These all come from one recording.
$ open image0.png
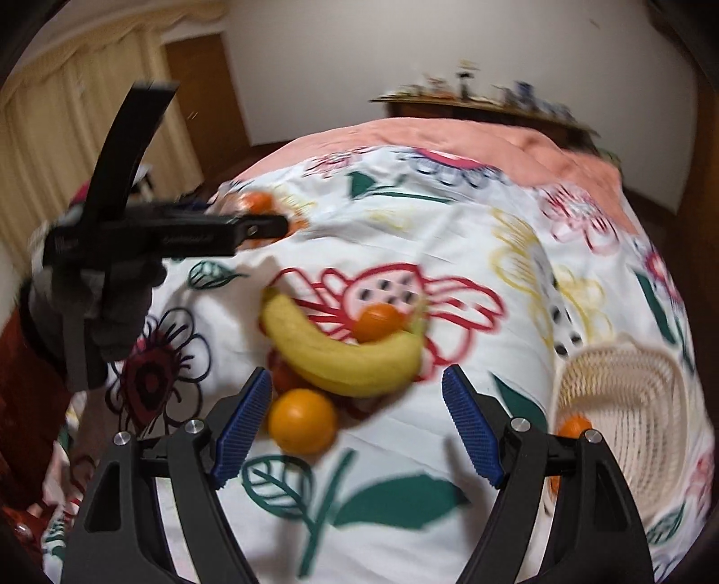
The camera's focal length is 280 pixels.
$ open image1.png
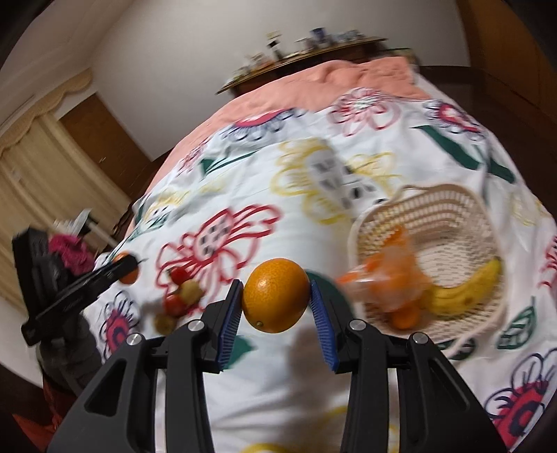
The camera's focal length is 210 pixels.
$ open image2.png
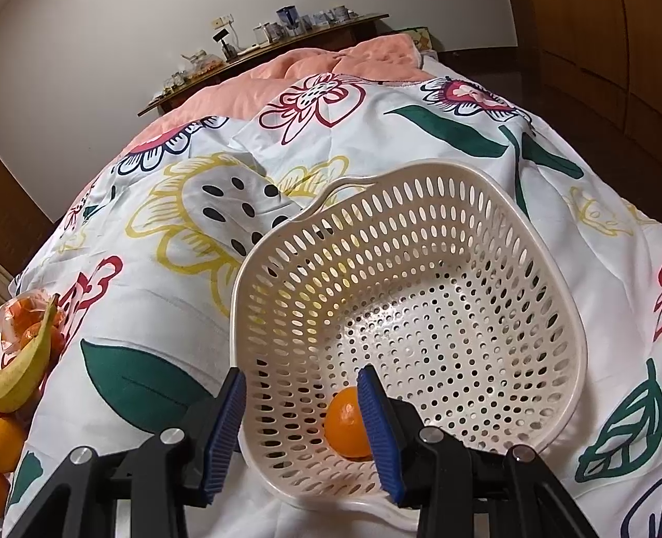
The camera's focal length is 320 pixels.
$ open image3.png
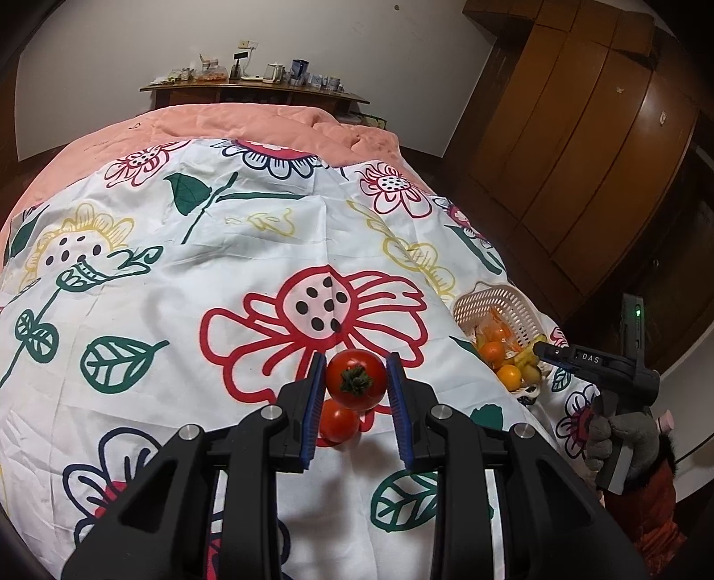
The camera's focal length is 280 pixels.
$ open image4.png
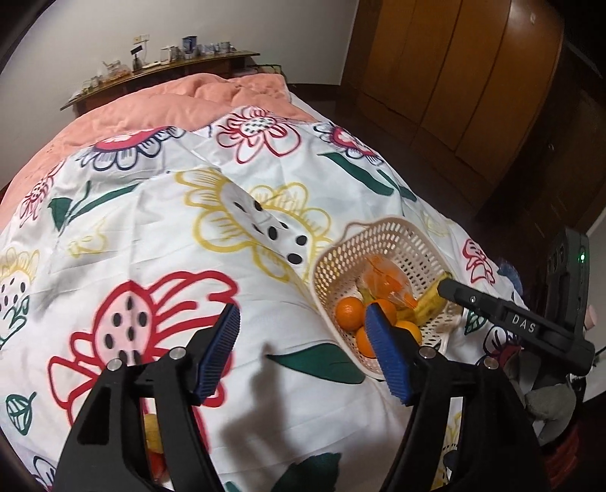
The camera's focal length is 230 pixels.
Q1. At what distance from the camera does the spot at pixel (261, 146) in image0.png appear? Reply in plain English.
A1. The spot at pixel (261, 146) in image0.png lies at roughly 344.6 cm from the camera.

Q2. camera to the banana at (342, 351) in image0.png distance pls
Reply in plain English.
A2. Relative to the camera, the banana at (342, 351) in image0.png sits at a depth of 16.2 cm.

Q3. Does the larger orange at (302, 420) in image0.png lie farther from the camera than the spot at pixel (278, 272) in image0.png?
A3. no

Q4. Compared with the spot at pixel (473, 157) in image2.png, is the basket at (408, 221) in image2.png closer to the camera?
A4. yes

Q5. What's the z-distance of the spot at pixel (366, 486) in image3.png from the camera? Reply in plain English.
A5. The spot at pixel (366, 486) in image3.png is at a depth of 14.1 cm.

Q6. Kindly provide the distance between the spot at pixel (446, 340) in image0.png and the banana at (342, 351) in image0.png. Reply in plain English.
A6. Straight-line distance, the spot at pixel (446, 340) in image0.png to the banana at (342, 351) in image0.png: 7.7 cm.

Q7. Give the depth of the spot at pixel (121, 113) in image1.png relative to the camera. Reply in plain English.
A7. The spot at pixel (121, 113) in image1.png sits 268.6 cm from the camera.

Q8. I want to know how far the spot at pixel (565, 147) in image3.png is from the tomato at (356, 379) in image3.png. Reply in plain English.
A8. The straight-line distance between the spot at pixel (565, 147) in image3.png and the tomato at (356, 379) in image3.png is 209.0 cm.

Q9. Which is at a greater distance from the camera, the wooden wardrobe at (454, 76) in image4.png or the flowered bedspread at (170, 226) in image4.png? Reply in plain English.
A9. Depth comparison of the wooden wardrobe at (454, 76) in image4.png and the flowered bedspread at (170, 226) in image4.png: the farther is the wooden wardrobe.

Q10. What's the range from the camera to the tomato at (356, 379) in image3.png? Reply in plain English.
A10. In camera coordinates, the tomato at (356, 379) in image3.png has a depth of 11.0 cm.

